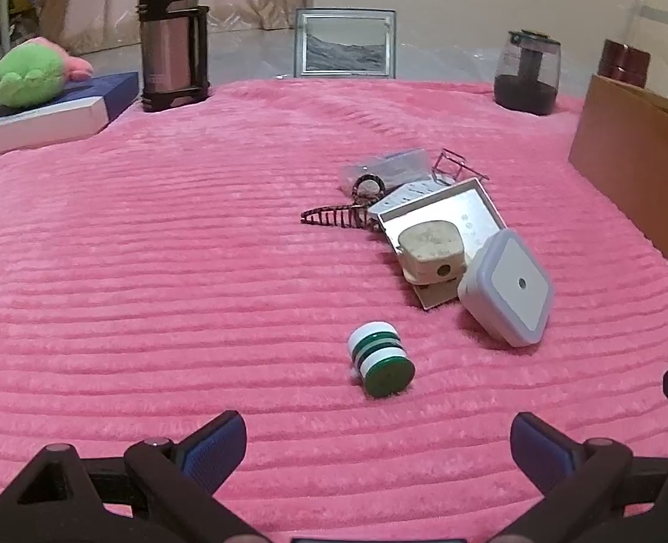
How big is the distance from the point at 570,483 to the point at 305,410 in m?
0.193

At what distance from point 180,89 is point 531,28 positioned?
4.310 feet

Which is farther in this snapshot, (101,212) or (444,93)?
(444,93)

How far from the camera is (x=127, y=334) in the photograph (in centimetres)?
30.1

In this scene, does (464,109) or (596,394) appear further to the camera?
(464,109)

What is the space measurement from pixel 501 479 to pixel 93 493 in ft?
0.660

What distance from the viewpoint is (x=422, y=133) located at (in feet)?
1.966

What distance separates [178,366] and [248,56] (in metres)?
1.232

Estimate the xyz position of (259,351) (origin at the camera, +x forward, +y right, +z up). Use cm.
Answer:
(28.5, -4.8, -5.0)

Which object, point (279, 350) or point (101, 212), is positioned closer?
point (279, 350)

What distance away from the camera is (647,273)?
34.8 centimetres

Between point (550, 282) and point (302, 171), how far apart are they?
31.2 cm

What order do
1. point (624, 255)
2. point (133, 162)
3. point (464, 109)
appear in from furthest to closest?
point (464, 109)
point (133, 162)
point (624, 255)

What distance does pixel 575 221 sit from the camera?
42.6cm

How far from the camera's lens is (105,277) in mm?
355

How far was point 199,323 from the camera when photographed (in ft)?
1.007

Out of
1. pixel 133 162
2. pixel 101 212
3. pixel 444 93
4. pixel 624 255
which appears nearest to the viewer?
pixel 624 255

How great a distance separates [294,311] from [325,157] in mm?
286

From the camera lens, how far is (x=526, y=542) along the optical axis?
0.181 feet

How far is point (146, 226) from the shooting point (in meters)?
0.421

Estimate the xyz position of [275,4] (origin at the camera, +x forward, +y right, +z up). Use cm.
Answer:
(187.2, -30.3, 126.0)

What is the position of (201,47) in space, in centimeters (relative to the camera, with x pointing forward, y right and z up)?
(74.9, -25.4, 41.8)

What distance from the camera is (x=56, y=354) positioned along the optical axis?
0.283 m
